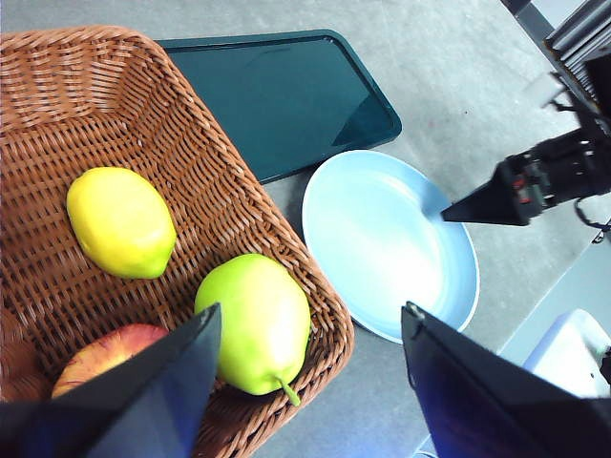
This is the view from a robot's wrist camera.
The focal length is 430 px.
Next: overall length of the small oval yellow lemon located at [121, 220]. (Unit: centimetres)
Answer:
Best guess, 7.7 centimetres.
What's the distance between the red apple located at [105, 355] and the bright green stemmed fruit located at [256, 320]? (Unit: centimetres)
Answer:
That's roughly 7.8 centimetres.
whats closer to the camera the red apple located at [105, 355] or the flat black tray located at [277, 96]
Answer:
That's the red apple.
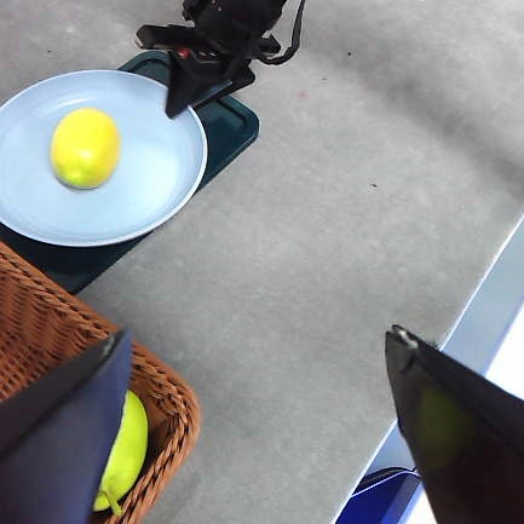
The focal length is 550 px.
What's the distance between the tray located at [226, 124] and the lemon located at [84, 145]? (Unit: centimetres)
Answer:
That's roughly 15.0 centimetres.
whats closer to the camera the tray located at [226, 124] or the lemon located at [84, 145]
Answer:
That's the lemon.
